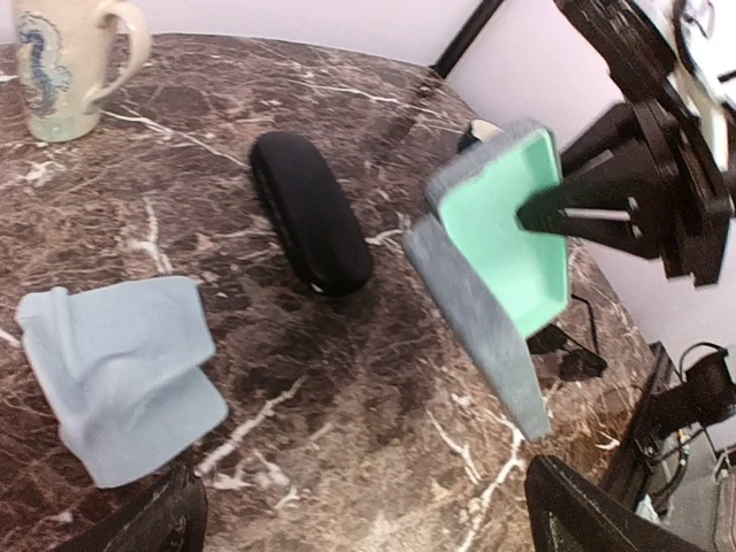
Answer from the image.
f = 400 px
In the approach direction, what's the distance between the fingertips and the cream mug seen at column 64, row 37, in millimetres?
Looks like 165 mm.

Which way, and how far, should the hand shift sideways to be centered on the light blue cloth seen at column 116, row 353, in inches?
I'd say 6 in left.

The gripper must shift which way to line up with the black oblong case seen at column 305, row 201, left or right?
Left, I think.

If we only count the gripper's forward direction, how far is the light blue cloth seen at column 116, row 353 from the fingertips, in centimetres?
The light blue cloth seen at column 116, row 353: 10 cm.

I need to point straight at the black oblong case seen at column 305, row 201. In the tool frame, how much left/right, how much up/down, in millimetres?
Shift 43 mm left and 21 mm up.

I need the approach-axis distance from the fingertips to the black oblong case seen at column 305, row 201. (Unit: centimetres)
Something like 23 cm.

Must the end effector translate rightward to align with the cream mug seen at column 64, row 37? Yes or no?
no

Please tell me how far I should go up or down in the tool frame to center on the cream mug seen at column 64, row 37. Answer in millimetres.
Move 161 mm up.

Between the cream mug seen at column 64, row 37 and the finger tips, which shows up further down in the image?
In the image, the finger tips appear further down.

